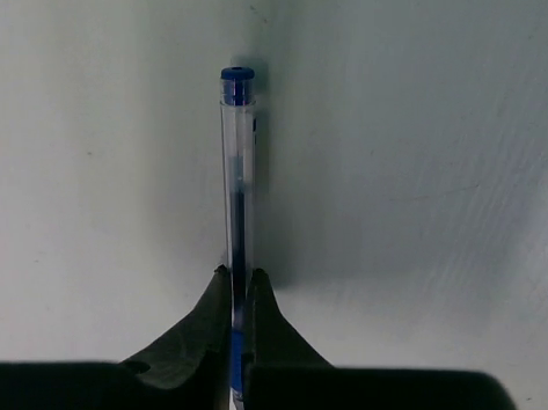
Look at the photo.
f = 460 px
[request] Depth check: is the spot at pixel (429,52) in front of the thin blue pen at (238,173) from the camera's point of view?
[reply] yes
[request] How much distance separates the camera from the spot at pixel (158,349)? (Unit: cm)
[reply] The depth is 8.5 cm.
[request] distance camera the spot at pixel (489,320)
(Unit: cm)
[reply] Estimated at 13.1 cm.
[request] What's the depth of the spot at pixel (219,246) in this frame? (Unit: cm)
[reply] Estimated at 14.7 cm.
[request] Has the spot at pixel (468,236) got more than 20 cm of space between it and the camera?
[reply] no
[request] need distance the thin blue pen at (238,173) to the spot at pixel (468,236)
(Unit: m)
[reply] Best guess: 0.064 m.
